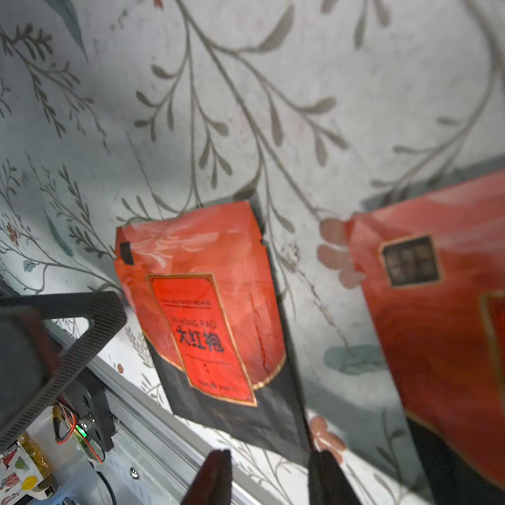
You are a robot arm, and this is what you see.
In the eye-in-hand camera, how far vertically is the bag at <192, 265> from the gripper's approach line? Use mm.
44mm up
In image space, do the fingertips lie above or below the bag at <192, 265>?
below
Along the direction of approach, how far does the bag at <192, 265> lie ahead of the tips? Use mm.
about 37mm
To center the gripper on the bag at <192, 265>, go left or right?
left
